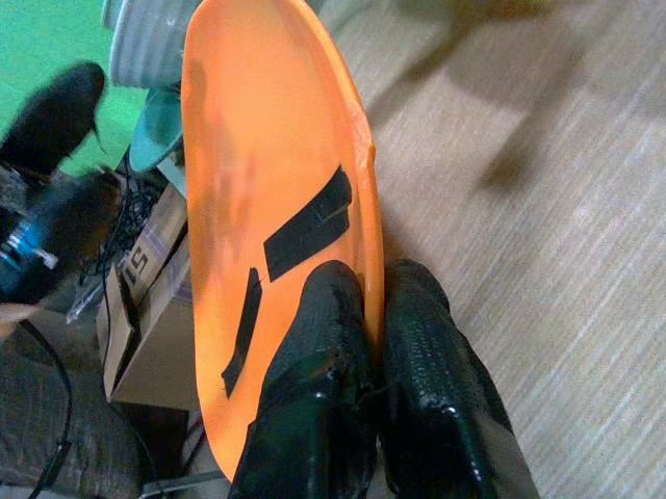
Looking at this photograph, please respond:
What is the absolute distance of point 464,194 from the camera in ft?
0.458

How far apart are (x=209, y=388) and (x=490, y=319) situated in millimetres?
144

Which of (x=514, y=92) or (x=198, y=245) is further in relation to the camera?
(x=198, y=245)

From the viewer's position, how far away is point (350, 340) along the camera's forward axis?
66mm

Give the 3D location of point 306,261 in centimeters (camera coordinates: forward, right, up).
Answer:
(13.8, -0.9, -0.5)

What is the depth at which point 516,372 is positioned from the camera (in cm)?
11.1

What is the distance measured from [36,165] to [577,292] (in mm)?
255

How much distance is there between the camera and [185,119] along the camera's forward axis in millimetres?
213

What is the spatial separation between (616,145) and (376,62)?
0.116 metres

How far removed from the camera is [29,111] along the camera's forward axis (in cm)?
20.0

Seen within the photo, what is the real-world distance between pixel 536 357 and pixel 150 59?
34.1 cm

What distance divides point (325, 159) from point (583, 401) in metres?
0.099

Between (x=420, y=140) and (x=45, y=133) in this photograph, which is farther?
(x=45, y=133)

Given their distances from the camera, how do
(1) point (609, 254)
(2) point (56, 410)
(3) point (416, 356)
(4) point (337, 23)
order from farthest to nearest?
1. (2) point (56, 410)
2. (4) point (337, 23)
3. (1) point (609, 254)
4. (3) point (416, 356)

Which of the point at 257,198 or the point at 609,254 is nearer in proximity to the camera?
the point at 609,254

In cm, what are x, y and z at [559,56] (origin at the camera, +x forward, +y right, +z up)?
(13.2, 7.1, 5.9)

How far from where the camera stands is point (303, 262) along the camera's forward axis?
0.140 meters

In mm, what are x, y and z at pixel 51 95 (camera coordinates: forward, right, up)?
(197, -132, 70)

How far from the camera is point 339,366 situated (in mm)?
62

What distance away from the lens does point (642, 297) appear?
0.099m

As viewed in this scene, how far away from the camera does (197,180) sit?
0.224 meters

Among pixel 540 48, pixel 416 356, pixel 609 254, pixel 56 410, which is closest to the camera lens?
pixel 416 356

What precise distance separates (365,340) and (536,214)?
8.0 cm
